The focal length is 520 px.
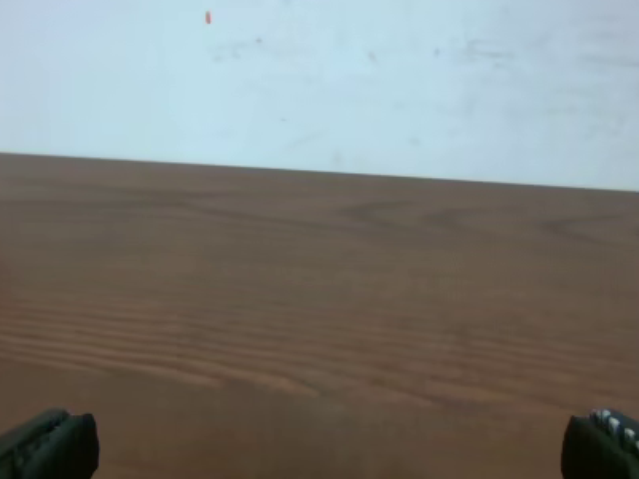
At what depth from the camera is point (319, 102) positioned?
23.06 inches

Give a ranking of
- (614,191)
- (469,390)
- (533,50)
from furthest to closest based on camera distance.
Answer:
(614,191)
(533,50)
(469,390)

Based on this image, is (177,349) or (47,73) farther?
(47,73)

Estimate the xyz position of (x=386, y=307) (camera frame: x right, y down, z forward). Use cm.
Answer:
(5.2, 5.3, 39.6)

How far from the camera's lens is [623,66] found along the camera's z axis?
524 mm

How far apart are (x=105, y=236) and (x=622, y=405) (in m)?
0.442

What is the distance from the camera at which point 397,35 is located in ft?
1.771

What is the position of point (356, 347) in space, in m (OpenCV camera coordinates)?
(0.026, 0.075, 0.357)

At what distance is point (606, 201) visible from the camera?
561mm

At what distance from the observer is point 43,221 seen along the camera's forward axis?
516 mm

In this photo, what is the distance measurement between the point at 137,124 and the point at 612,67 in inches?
20.88

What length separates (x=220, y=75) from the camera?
0.586 metres

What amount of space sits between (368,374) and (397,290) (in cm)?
9.7

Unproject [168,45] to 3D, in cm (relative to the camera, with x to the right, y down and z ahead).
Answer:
(-16.5, -21.2, 57.6)

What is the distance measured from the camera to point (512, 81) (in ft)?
1.794

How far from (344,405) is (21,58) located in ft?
1.826

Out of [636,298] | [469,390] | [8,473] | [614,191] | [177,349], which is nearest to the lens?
[8,473]

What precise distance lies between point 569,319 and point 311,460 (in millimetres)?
229

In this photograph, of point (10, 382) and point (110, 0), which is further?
point (110, 0)

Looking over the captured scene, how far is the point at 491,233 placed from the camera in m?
0.496

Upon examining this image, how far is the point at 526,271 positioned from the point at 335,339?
0.620 feet

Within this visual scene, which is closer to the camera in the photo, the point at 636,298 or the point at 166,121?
the point at 636,298

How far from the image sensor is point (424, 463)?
0.277m
